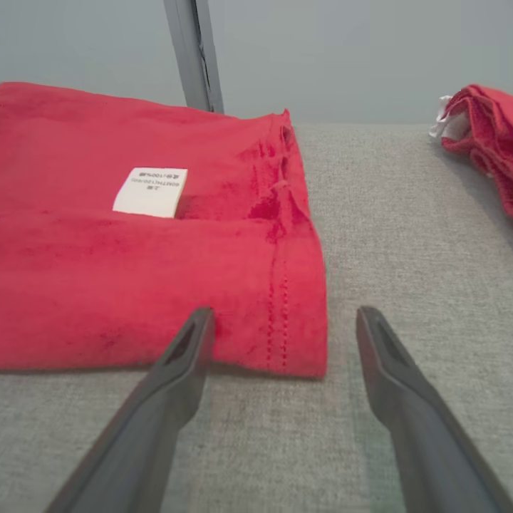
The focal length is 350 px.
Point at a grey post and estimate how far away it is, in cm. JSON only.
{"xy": [193, 53], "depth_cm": 56.3}
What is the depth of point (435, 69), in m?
0.522
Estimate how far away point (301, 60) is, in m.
0.542
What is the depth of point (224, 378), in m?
0.111
